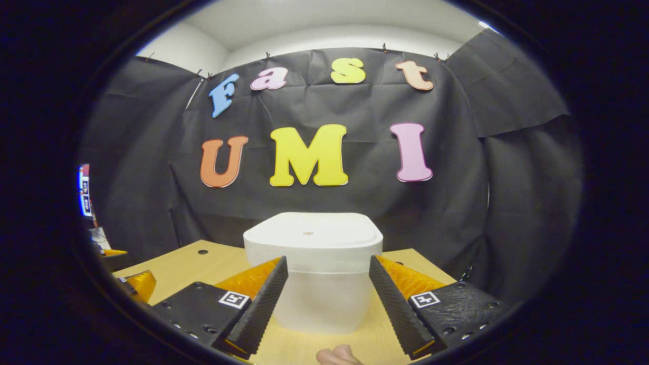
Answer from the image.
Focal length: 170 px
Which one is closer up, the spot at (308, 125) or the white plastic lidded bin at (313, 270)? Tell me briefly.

The white plastic lidded bin at (313, 270) is nearer.

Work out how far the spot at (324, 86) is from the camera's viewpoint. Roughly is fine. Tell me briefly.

The camera is 0.76m from the spot at (324, 86).

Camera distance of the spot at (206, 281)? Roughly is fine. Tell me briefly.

About 0.37m.

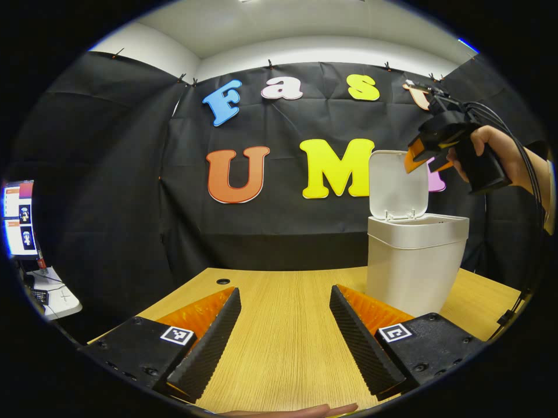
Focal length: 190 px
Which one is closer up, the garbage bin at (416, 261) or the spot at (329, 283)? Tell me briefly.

The garbage bin at (416, 261) is nearer.

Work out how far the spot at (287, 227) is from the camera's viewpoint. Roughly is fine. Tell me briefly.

The camera is 0.74m from the spot at (287, 227).

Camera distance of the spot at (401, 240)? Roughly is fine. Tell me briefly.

About 0.24m.

